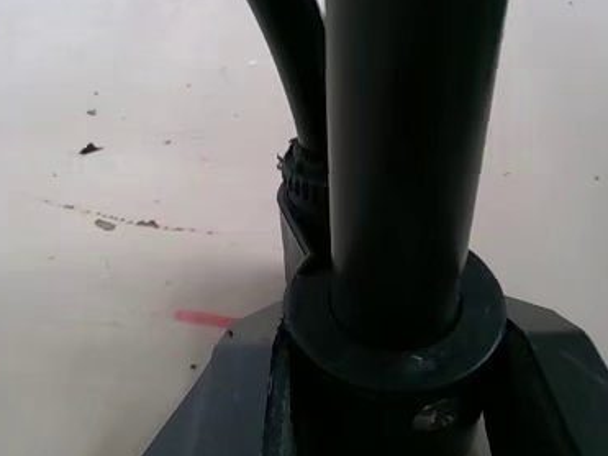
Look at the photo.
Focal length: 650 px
i need the depth for the spot at pixel column 117, row 355
Answer in m.
Answer: 0.106 metres.
I need to know: is the spot at pixel column 362, row 232 over 0.091 metres from the camera?
Answer: Nope.
In terms of distance to the camera, which is greater: the spot at pixel column 413, row 355 or the spot at pixel column 84, row 378?
Answer: The spot at pixel column 84, row 378.
Which is nearest the camera out of the spot at pixel column 440, row 437 and the spot at pixel column 230, row 281?
Answer: The spot at pixel column 440, row 437.
Compute the norm of the vector from the spot at pixel column 117, row 355 to the spot at pixel column 300, row 0. Answer in m.
Answer: 0.063 metres.
